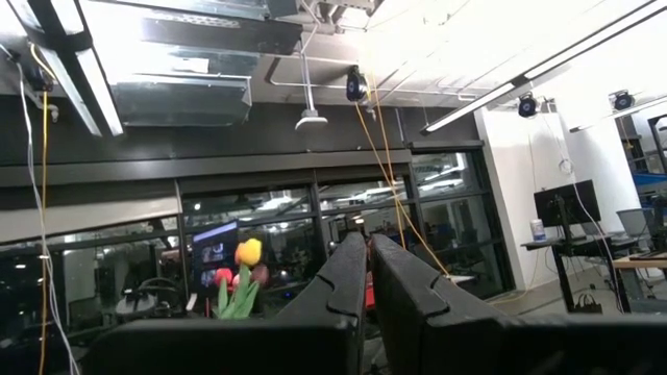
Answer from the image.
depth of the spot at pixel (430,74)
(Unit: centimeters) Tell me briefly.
The estimated depth of the spot at pixel (430,74) from the camera is 410.9 centimeters.

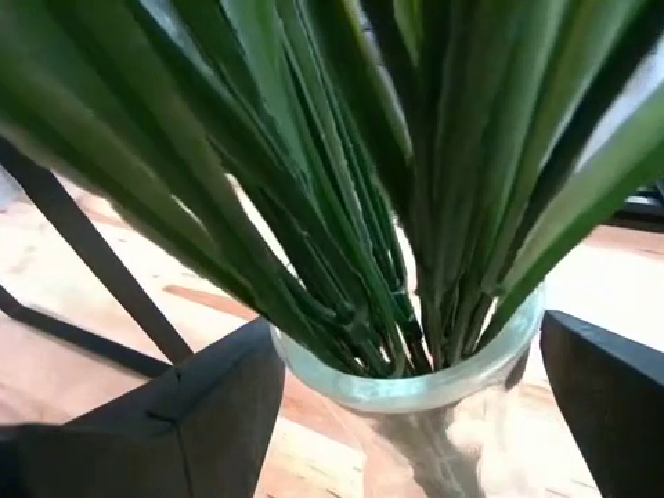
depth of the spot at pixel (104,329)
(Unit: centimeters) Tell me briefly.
The estimated depth of the spot at pixel (104,329) from the camera is 31.2 centimeters.

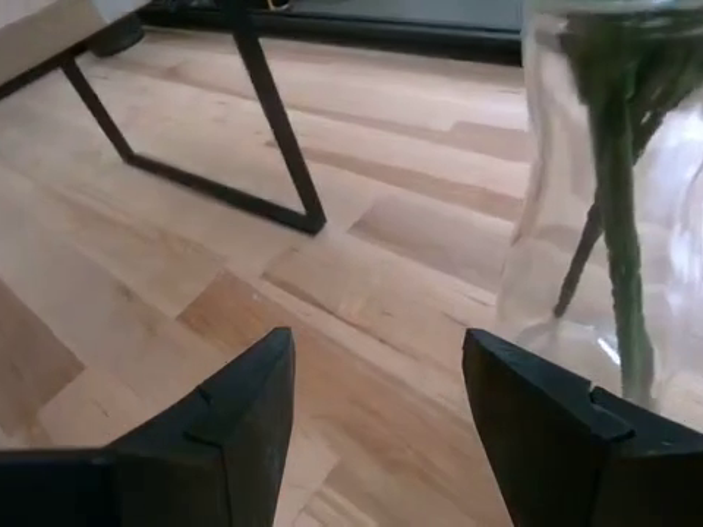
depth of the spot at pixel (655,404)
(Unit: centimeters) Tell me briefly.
The estimated depth of the spot at pixel (655,404) from the camera is 16.5 centimeters.

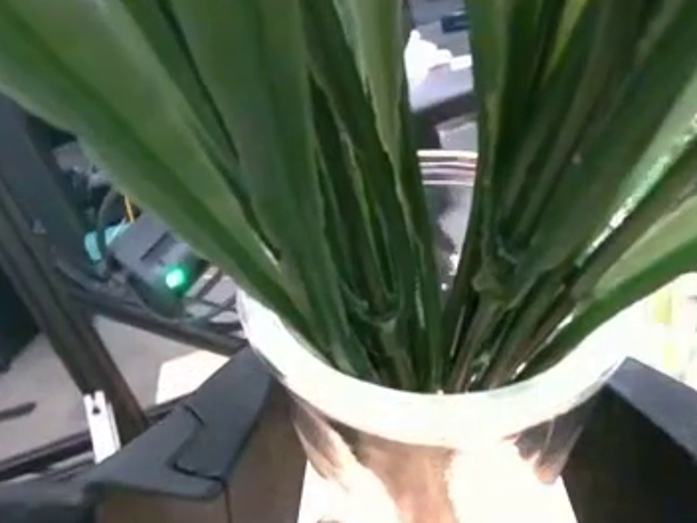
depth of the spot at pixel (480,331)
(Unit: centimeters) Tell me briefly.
The estimated depth of the spot at pixel (480,331) from the camera is 7.8 centimeters.

